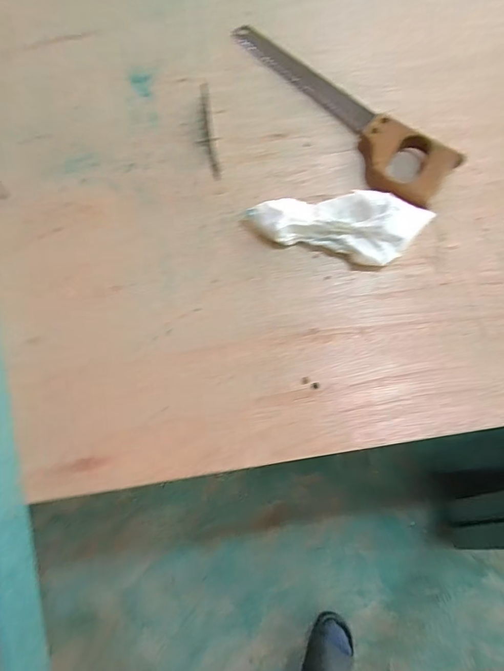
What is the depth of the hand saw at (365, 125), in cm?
50.7
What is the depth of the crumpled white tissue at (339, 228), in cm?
44.1
